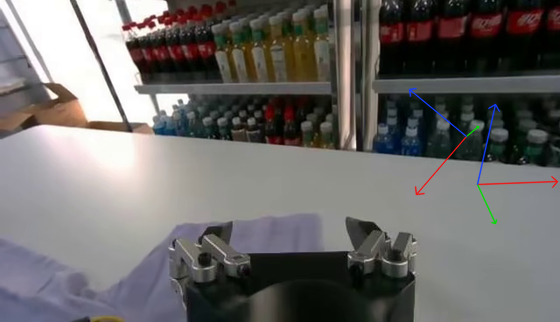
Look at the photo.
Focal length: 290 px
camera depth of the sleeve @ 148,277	25.6 cm.
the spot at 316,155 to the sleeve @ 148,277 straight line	23.5 cm.
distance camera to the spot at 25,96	256.2 cm.
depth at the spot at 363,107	85.1 cm.
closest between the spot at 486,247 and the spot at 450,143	The spot at 486,247.
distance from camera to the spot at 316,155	38.2 cm.
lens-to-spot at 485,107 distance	87.5 cm.
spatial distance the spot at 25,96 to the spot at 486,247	345.2 cm.
